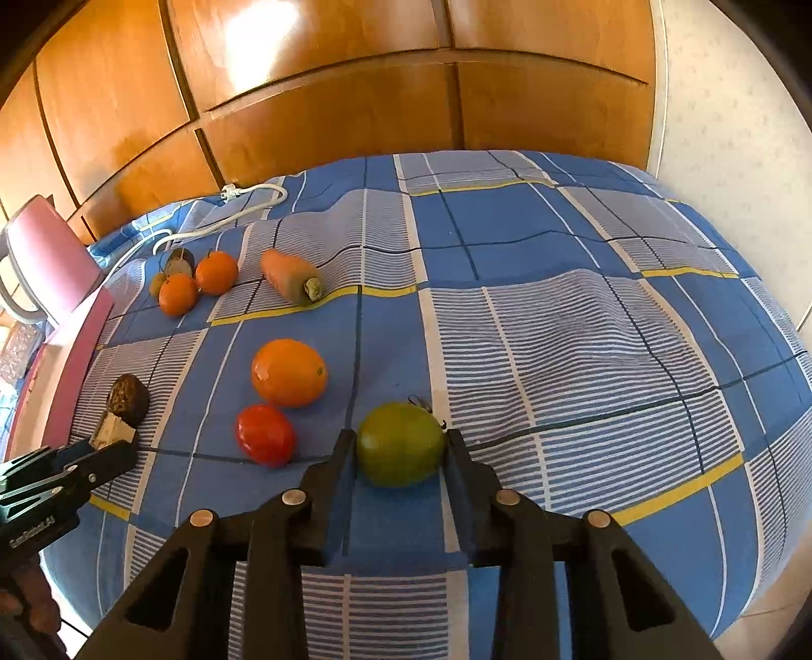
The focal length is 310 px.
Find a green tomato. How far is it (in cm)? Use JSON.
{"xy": [401, 440], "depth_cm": 10.2}
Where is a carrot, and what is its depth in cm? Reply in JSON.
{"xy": [289, 273], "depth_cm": 19.1}
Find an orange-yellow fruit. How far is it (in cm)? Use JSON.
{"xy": [215, 273], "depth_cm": 22.1}
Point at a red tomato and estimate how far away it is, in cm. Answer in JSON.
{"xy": [266, 436], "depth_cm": 12.1}
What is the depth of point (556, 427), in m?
0.12
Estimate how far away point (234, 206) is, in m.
0.35
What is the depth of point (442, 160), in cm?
34.6
